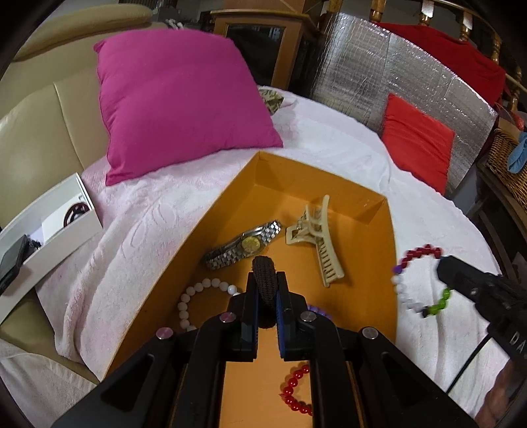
Q: in the photo, does the silver wristwatch have to go down or up to get to the red cushion @ (418, 142)?
A: Up
Q: What camera-frame translation would place the orange box @ (273, 186) exactly where the magenta pillow @ (180, 97) is (left/right, up/down, forward/back)?
A: Left: 15.6 cm, up: 15.7 cm, back: 3.8 cm
Q: Toward the magenta pillow @ (180, 97): must the red cushion @ (418, 142) shift left or right in the frame?
A: Left
